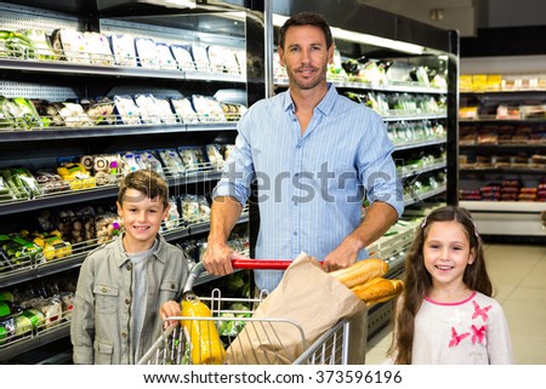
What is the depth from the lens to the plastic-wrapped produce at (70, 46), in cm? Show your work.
Edge pixels: (51, 44), (85, 44)
True size parallel to the image plane ≈ 16.0 cm
Size in pixels = 85 - 51 = 34 px
Focal length ≈ 830 px
Distance from the camera = focal length * true size / size in pixels = 830 * 16.0 / 34 = 390.6 cm
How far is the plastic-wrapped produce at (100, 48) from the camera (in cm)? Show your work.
Edge pixels: (93, 32), (102, 65)
True size parallel to the image plane ≈ 16.8 cm
Size in pixels = sqrt((102 - 93)^2 + (65 - 32)^2) = 34 px
Distance from the camera = focal length * true size / size in pixels = 830 * 16.8 / 34 = 410.1 cm
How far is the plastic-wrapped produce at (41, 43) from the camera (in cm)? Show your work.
Edge pixels: (32, 29), (48, 60)
True size parallel to the image plane ≈ 15.9 cm
Size in pixels = sqrt((48 - 32)^2 + (60 - 29)^2) = 35 px
Distance from the camera = focal length * true size / size in pixels = 830 * 15.9 / 35 = 377.1 cm
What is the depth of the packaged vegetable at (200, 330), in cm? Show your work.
Edge pixels: (191, 296), (210, 364)
True size parallel to the image plane ≈ 17.1 cm
Size in pixels = sqrt((210 - 191)^2 + (364 - 296)^2) = 71 px
Distance from the camera = focal length * true size / size in pixels = 830 * 17.1 / 71 = 199.9 cm
